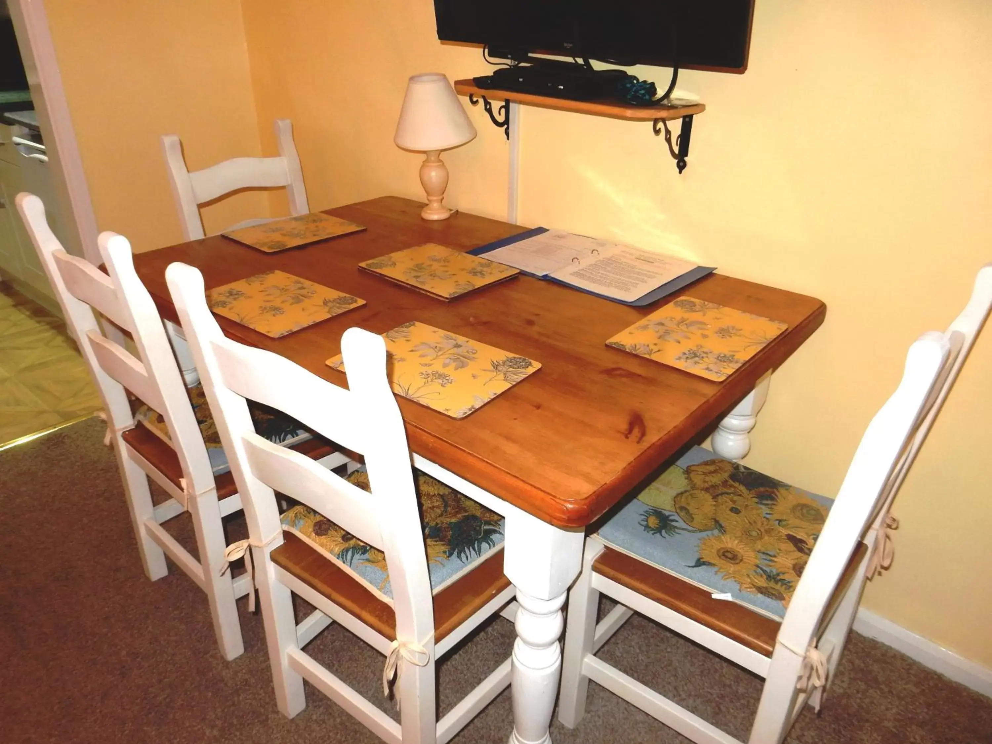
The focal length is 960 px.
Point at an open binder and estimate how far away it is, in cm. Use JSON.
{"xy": [595, 265], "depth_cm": 188.5}
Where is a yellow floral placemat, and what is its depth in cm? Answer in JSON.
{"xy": [446, 368], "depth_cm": 148.9}
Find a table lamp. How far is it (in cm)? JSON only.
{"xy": [433, 133], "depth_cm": 199.4}
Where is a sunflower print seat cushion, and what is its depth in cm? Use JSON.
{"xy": [723, 529], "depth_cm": 158.0}
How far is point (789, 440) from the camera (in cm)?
193.2
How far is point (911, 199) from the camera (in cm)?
162.5
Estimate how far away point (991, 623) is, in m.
1.815
